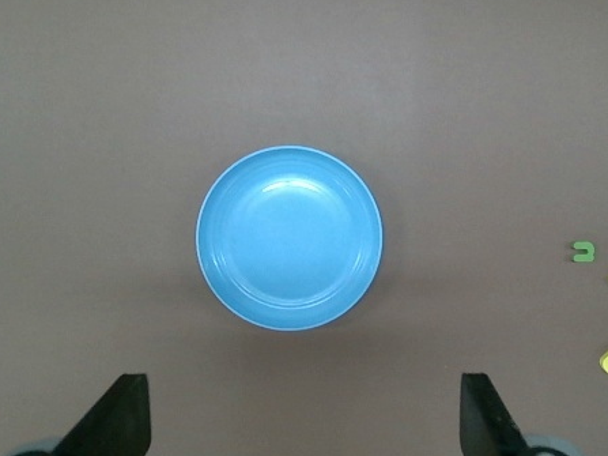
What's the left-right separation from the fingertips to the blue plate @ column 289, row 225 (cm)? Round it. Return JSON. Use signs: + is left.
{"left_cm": 5}

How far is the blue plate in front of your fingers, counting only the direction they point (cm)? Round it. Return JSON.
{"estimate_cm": 41}

